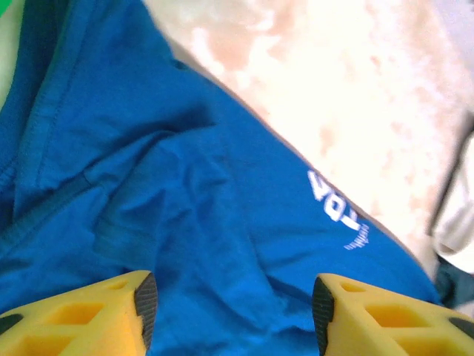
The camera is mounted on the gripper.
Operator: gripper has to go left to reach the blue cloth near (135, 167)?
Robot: yes
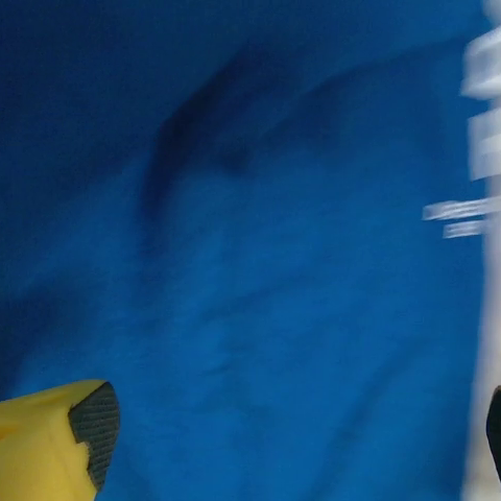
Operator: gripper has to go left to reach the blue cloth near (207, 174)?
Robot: yes
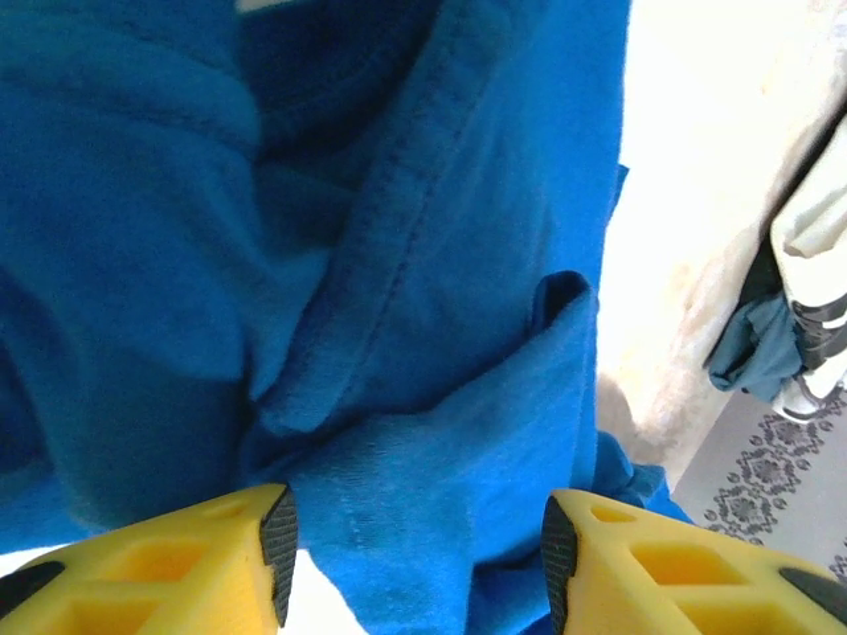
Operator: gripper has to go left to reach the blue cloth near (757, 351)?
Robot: no
